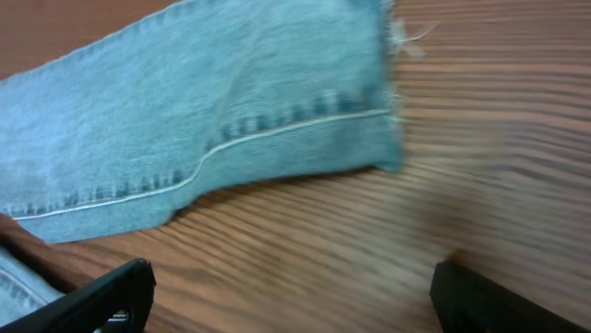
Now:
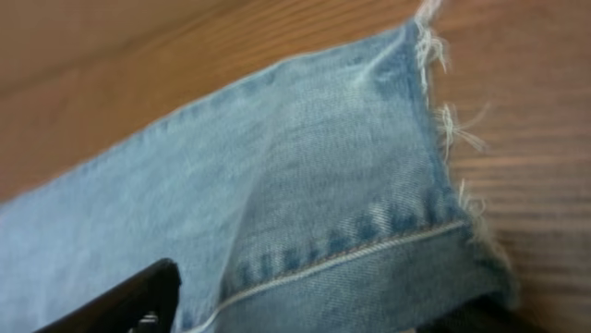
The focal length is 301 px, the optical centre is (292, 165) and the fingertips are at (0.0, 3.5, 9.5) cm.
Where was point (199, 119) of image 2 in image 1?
[194, 15]
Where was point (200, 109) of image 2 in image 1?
[196, 5]
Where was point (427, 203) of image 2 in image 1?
[365, 94]
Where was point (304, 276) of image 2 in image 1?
[271, 133]
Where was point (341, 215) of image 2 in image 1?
[304, 95]
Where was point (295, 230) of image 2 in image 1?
[268, 103]
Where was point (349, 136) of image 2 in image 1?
[318, 36]
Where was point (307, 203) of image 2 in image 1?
[280, 84]
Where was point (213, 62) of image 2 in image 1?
out of view
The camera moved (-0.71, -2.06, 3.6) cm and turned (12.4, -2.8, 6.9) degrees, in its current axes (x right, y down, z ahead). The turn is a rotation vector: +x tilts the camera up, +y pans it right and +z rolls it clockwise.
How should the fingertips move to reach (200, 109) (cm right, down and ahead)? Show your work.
In image 1: (196, 5)
Lens distortion: small, but the parallax is too slight for a reliable depth
Depth ~ 20.3 cm
Right of the camera = (x - centre x) * depth / focal length = (200 - 292) * 20.3 / 301 = -6.2 cm
Down from the camera = (y - centre y) * depth / focal length = (109 - 165) * 20.3 / 301 = -3.8 cm
Offset = (right, down, depth) - fingertips = (-6.2, -3.8, 20.3) - (0.0, 3.5, 9.5) = (-6.2, -7.3, 10.8) cm
Is that point where the fingertips would close? no
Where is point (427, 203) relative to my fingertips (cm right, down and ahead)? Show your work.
In image 1: (365, 94)
Lens distortion: small
Without the rotation = (365, 94) rotated by (-12.4, 2.8, -6.9) degrees = (373, 151)
Parallax in x = 373 - 427 = -54 px
Pixels from centre = 373 - 292 = 81 px
Depth = (focal length * move right - pixels from centre * move ahead) / parallax = (301 * (-0.71) - 81 * 3.6) / (-54) = (-213.71 - 291.6) / (-54) = -505.31 / (-54) = 9.4 cm
Right of the camera = (x - centre x) * depth / focal length = (427 - 292) * 9.4 / 301 = 4.2 cm
Down from the camera = (y - centre y) * depth / focal length = (203 - 165) * 9.4 / 301 = 1.2 cm
Offset = (right, down, depth) - fingertips = (4.2, 1.2, 9.4) - (0.0, 3.5, 9.5) = (4.2, -2.3, -0.1) cm
Is that point where the fingertips would close? no
